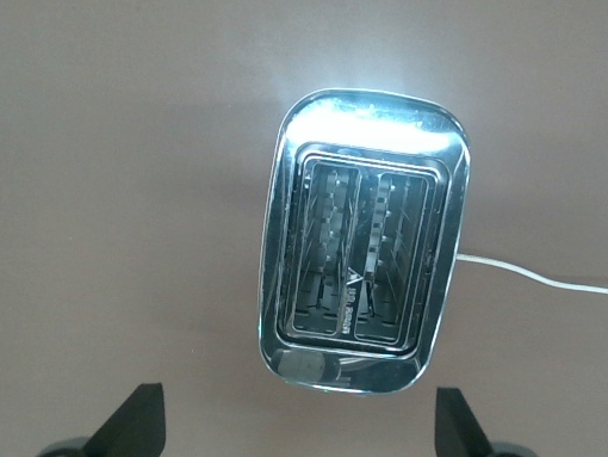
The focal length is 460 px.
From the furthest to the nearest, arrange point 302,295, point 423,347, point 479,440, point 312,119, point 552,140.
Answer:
1. point 552,140
2. point 302,295
3. point 423,347
4. point 312,119
5. point 479,440

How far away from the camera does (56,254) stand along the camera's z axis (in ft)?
1.909

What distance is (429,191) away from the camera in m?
0.352

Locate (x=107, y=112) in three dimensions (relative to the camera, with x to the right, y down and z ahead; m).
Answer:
(-0.223, -0.132, 0.541)

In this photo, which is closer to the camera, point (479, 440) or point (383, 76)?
point (479, 440)

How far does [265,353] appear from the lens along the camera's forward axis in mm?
393

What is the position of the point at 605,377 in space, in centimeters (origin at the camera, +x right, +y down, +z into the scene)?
(38.6, 19.1, 56.2)

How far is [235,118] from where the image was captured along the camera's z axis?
53.2cm

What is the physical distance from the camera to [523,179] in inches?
20.45

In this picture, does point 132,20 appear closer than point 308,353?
No

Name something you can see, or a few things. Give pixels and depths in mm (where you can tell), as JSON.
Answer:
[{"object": "toaster", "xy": [361, 257], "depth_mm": 368}, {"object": "white cord", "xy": [595, 289]}]

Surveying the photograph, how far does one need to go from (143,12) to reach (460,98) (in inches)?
14.29

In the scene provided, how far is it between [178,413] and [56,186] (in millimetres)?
325

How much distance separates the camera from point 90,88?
53.8 centimetres

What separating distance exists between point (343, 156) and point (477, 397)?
1.339 ft

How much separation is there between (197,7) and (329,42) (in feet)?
0.489

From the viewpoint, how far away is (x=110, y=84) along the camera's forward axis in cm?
53.5

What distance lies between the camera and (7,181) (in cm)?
56.6
